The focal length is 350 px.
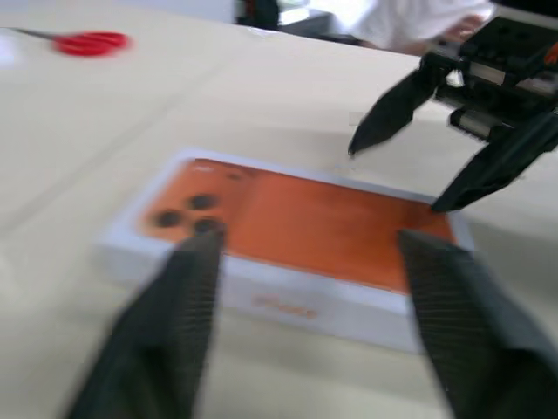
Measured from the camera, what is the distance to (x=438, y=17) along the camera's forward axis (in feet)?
3.03

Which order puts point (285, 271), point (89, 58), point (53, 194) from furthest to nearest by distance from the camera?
1. point (89, 58)
2. point (53, 194)
3. point (285, 271)

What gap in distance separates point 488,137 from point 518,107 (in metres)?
0.02

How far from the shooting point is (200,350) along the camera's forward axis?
2.99 inches

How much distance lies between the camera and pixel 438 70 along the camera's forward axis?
7.78 inches

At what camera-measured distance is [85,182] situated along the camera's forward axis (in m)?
0.24

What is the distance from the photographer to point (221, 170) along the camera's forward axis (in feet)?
0.67

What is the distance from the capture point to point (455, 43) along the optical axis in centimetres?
19.5

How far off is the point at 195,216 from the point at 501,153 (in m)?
0.15

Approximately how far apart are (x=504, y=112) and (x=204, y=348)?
186 millimetres

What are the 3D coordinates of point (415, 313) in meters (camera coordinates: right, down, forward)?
(0.036, 0.027, 0.089)

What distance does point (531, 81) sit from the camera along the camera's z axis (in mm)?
165

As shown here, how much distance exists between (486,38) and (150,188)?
0.20 m

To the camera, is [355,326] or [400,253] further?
[355,326]

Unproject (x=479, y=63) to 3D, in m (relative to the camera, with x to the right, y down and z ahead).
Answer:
(0.104, -0.077, 0.177)

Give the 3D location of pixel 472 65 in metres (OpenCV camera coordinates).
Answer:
(0.102, -0.077, 0.180)

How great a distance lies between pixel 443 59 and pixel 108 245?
0.657 ft

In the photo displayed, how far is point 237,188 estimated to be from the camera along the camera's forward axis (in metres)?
0.19

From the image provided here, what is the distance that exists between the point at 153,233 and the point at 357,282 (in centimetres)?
9.6

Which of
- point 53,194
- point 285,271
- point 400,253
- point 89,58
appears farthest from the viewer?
point 89,58

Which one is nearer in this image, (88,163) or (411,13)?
(88,163)

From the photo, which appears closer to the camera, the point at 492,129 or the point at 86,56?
the point at 492,129

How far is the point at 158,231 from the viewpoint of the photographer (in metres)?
0.16
